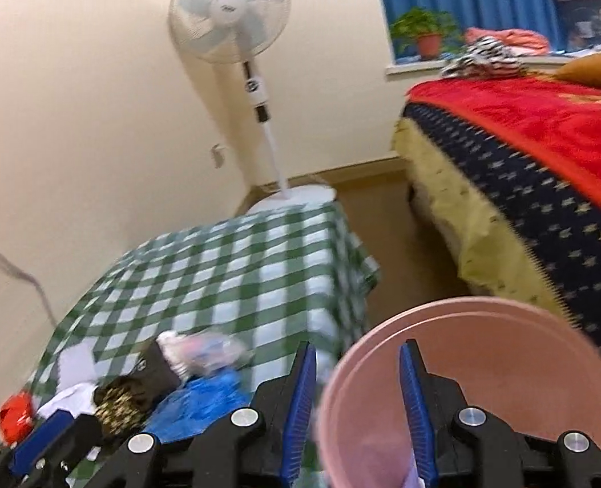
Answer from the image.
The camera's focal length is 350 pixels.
When pixel (x=193, y=80) and pixel (x=546, y=453) are compared by camera distance, the farther is pixel (x=193, y=80).
When pixel (x=462, y=188) and pixel (x=105, y=231) are compared by camera distance, the farther is pixel (x=105, y=231).
When pixel (x=210, y=191) and pixel (x=170, y=151) are compared by camera distance, the farther is pixel (x=210, y=191).
Straight-line distance, pixel (x=546, y=453) to pixel (x=462, y=188): 55.5 centimeters.
From the lens, pixel (x=155, y=401) is about 29.2 centimeters away.
distance from pixel (x=210, y=191) to pixel (x=105, y=231) is roughly 62.1 centimeters
The real-world distance between pixel (x=155, y=401) and pixel (x=170, y=151) is approximately 88.8 centimeters.
